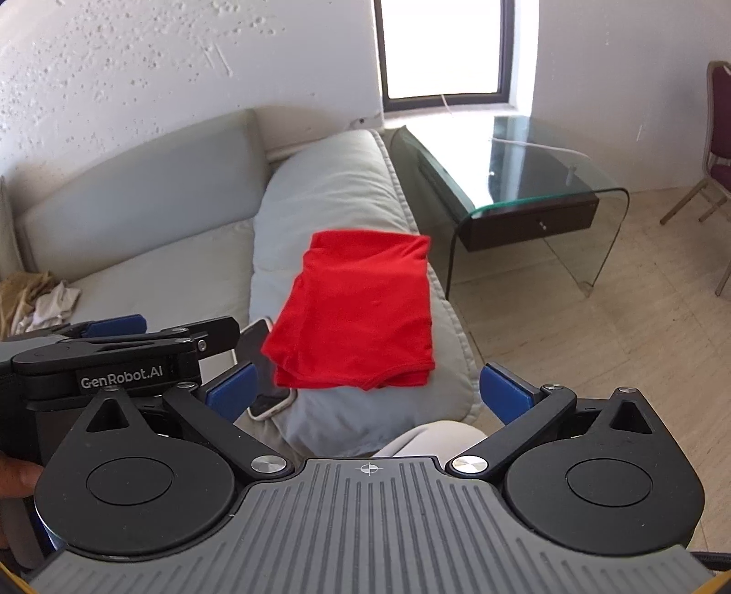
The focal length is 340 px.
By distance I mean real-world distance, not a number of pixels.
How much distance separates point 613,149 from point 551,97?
47.2 cm

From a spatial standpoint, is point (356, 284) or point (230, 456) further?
point (356, 284)

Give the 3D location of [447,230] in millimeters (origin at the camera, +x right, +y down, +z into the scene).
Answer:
(169, -138, 776)

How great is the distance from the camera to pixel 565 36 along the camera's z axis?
74.4cm

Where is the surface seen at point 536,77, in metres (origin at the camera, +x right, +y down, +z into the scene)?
(0.525, -0.686, 0.860)

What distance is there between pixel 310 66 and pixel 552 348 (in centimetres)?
104.1

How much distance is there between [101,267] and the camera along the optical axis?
768mm

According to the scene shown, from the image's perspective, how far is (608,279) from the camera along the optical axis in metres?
1.06

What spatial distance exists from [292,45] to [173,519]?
36.86 inches

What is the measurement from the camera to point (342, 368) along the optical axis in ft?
1.37

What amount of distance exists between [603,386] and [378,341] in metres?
0.81

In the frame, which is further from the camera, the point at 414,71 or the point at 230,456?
the point at 414,71

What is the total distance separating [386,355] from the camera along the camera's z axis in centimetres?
41.0

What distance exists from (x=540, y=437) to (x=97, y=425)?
113 mm

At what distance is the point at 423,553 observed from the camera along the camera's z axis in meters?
0.04

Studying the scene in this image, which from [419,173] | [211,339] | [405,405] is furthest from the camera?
[419,173]

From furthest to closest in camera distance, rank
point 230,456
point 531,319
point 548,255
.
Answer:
point 548,255 > point 531,319 > point 230,456

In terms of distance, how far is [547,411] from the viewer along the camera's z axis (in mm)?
77

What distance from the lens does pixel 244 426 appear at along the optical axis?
44.5 centimetres

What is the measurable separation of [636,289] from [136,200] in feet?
5.45

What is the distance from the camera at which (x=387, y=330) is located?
1.407 feet

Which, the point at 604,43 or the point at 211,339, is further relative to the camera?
the point at 604,43

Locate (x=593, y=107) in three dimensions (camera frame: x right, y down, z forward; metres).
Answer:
(0.826, -0.688, 0.959)
